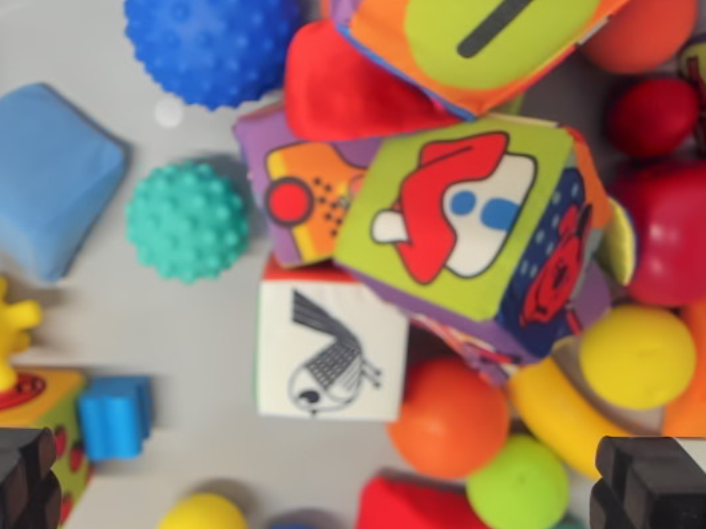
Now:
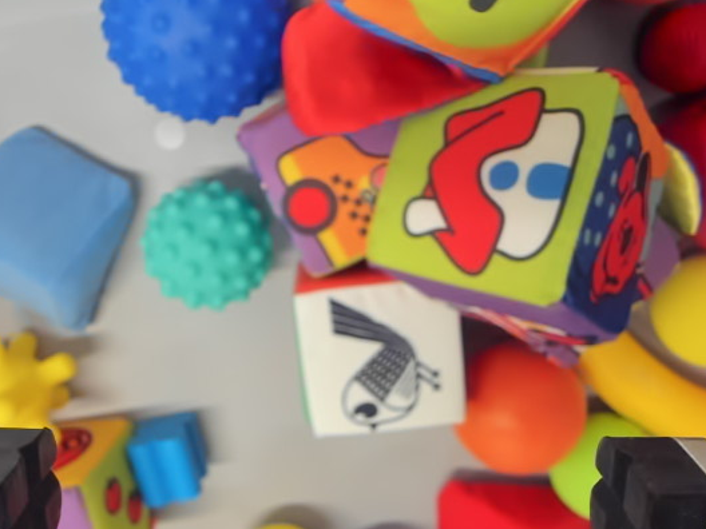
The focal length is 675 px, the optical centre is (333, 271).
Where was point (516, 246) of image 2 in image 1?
[463, 265]
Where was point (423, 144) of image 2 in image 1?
[398, 164]
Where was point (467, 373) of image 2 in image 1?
[406, 377]
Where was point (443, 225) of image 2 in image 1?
[404, 237]
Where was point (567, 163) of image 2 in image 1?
[518, 201]
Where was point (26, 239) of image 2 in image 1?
[17, 188]
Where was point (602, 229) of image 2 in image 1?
[538, 263]
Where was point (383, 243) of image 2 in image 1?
[349, 245]
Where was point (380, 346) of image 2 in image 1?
[332, 340]
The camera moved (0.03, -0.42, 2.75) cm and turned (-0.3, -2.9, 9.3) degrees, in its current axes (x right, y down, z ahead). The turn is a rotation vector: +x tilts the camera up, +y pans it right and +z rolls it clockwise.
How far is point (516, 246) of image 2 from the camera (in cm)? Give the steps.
Same point in image 1: (463, 265)
Lens distortion: small
With the camera's turn undone = (463, 265) rotated by (0.3, 2.9, -9.3) degrees = (496, 237)
Parallax in x = 496 - 516 = -20 px
Pixels from centre = 496 - 333 = 163 px
Depth = (focal length · move right - pixels from centre · move ahead) / parallax = (675 · 0.03 - 163 · 2.75) / (-20) = (20.25 - 448.25) / (-20) = -428 / (-20) = 21.4 cm
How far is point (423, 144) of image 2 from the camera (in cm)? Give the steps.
Same point in image 1: (398, 164)
Lens distortion: small
With the camera's turn undone = (398, 164) rotated by (0.3, 2.9, -9.3) degrees = (414, 148)
Parallax in x = 414 - 423 = -9 px, too small to triangulate
Depth ≈ 24.9 cm
